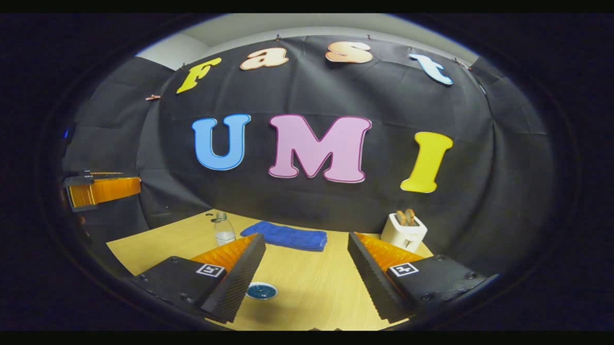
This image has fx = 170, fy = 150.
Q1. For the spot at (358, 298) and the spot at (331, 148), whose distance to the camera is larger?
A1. The spot at (331, 148)

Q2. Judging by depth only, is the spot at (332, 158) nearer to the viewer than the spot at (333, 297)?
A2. No

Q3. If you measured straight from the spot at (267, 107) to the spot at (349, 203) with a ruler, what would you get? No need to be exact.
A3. 60 centimetres

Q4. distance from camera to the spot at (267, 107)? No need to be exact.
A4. 70 centimetres

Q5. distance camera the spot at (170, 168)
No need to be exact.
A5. 91 centimetres

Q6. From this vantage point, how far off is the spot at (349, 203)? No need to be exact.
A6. 72 centimetres

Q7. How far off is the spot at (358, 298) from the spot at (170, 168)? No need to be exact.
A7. 132 centimetres

